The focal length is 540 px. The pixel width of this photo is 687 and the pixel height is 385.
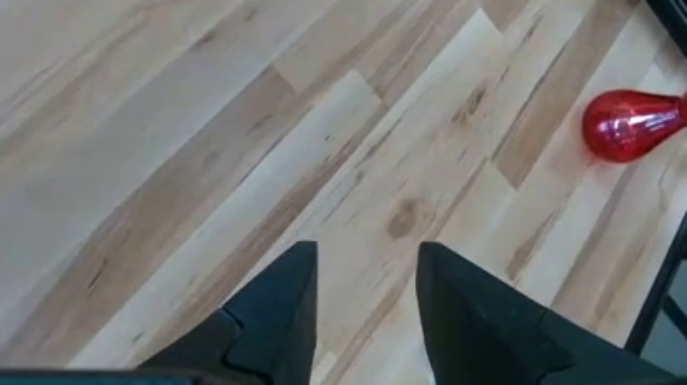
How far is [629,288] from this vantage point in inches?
20.48

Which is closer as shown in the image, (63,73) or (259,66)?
(63,73)

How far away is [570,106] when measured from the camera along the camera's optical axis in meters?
0.513

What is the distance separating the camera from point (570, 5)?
532 millimetres

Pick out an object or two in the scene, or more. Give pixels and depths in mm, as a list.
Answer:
- red vase [646,124]: 470 mm

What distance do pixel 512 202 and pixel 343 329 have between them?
0.622 ft

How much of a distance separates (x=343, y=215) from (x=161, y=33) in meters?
0.175

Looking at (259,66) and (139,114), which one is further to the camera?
(259,66)

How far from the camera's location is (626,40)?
22.36 inches

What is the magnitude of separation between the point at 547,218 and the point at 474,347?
43.3 cm

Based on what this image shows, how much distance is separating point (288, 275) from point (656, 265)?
1.835ft

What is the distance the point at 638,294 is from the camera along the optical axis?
20.69 inches

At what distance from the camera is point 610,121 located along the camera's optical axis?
1.601 feet

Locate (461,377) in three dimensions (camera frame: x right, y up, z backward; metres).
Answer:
(0.018, -0.029, -0.086)

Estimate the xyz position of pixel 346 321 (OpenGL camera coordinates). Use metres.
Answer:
(0.002, -0.090, -0.380)

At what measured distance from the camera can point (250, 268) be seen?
1.154 feet

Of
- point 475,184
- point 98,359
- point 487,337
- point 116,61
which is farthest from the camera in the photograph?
point 475,184

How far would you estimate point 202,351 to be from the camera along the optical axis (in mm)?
63
